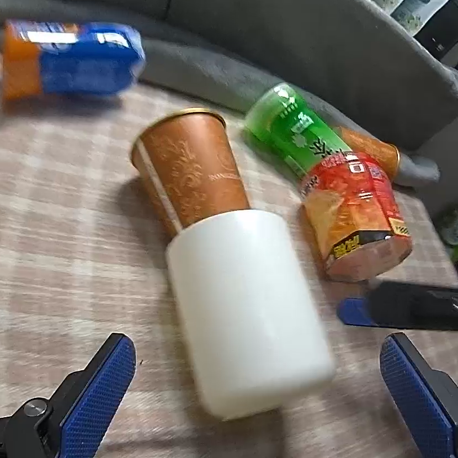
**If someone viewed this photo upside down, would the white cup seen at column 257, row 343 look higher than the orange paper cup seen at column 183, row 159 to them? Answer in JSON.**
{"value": "yes"}

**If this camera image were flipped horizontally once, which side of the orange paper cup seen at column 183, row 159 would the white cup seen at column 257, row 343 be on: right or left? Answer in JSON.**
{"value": "left"}

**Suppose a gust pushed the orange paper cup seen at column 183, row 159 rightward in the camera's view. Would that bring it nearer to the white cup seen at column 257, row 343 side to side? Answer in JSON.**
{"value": "yes"}

